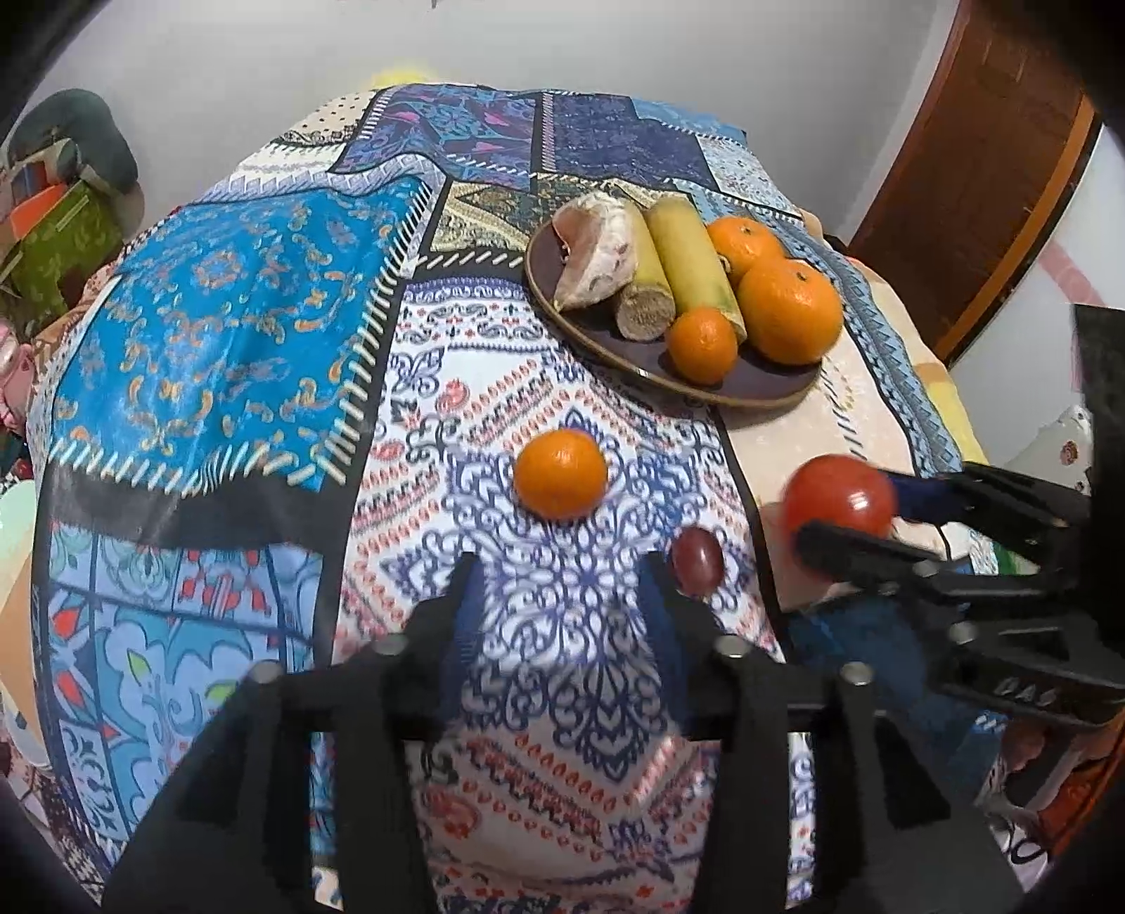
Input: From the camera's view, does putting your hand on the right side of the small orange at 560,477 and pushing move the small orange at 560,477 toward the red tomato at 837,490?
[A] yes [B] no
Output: [B]
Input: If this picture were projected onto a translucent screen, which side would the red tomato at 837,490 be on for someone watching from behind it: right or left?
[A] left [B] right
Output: [A]
